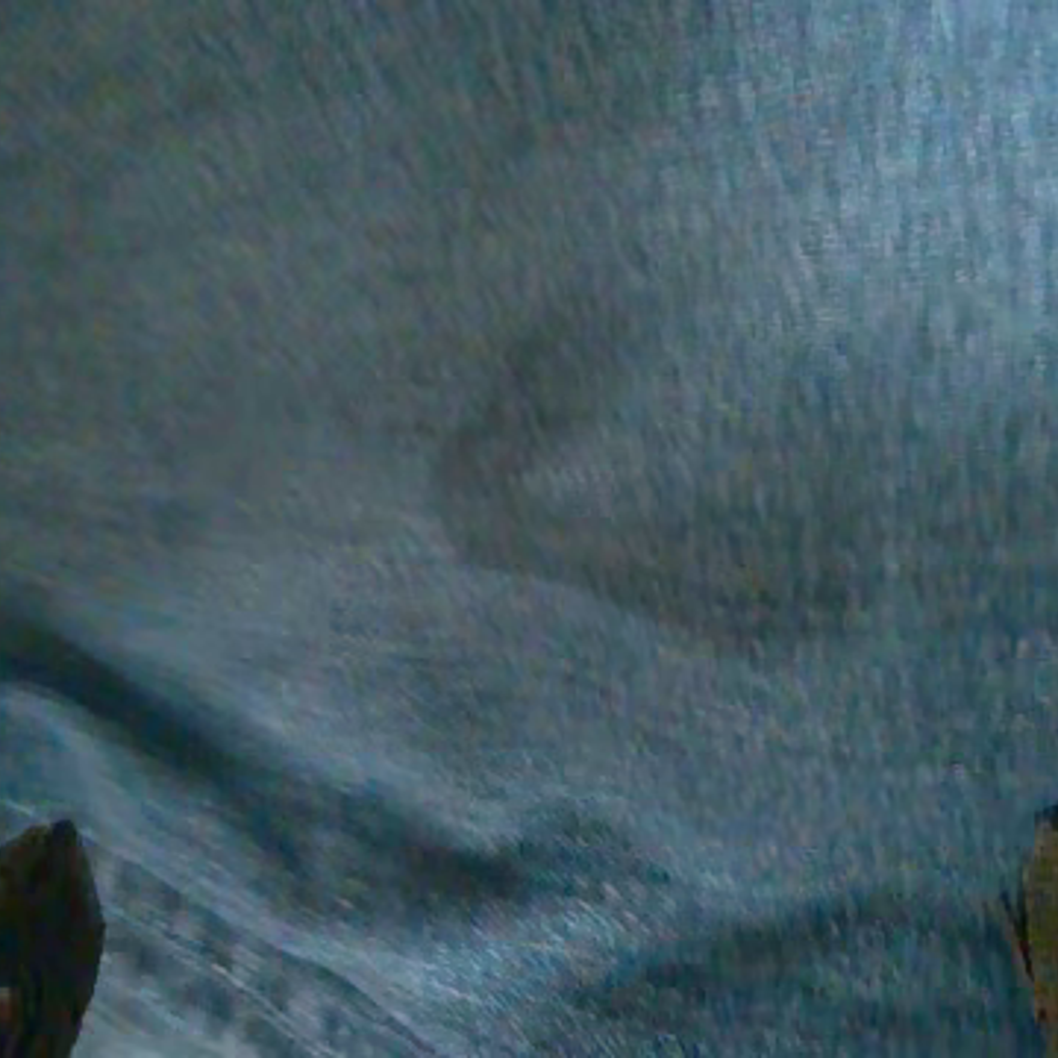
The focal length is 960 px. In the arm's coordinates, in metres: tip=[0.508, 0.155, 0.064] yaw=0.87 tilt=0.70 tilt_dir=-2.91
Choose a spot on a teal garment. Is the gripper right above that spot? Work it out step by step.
Teal garment: at (559, 430)
Spot straight below the gripper: (651, 813)
Error right in the picture ≈ -0.008 m
Error up in the picture ≈ 0.044 m
Picture right, in the arm's axes = (cos(yaw), sin(yaw)) = (cos(0.87), sin(0.87)) = (0.645, 0.764)
Picture up, in the arm's axes = (-sin(yaw), cos(yaw)) = (-0.764, 0.645)
Move = error right * picture right + error up * picture up = -0.008 * (0.645, 0.764) + 0.044 * (-0.764, 0.645) = (-0.039, 0.022) m
Goal = tip + move = (0.508, 0.155) + (-0.039, 0.022) = (0.469, 0.177) m
Distance to move = sqrt((-0.039)^2 + 0.022^2) = 0.045 m
Lined up (within 0.02 m)? 0.045 >= 0.02, so no
